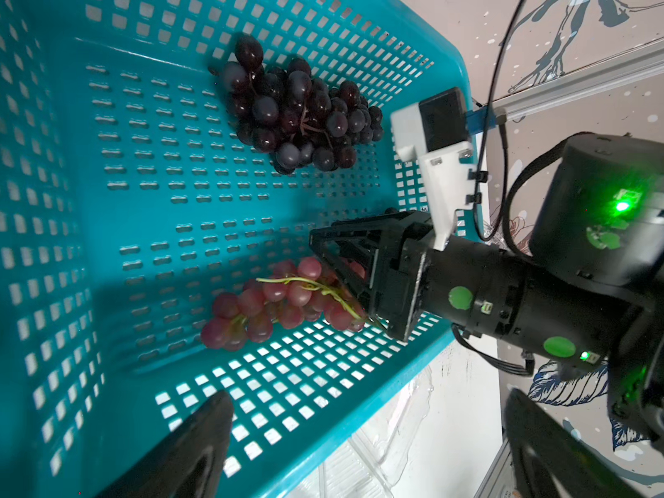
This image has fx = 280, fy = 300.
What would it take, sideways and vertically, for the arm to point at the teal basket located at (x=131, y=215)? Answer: left: 14.4 centimetres, up: 2.5 centimetres
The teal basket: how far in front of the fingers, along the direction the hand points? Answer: 9.8 centimetres
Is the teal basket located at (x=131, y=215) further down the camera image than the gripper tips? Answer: no
